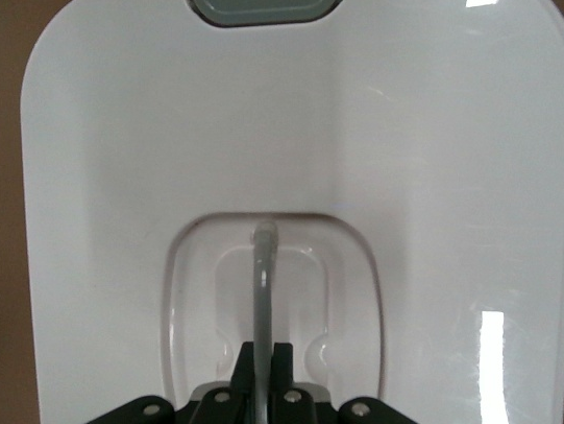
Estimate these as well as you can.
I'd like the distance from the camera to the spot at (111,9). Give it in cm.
19.4 cm
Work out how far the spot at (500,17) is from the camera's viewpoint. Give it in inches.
6.4 in
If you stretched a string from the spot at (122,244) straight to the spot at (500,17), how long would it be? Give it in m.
0.196 m
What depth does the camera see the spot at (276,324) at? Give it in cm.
17.9 cm
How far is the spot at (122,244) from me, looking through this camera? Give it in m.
0.200 m
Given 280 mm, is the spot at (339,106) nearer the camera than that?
Yes
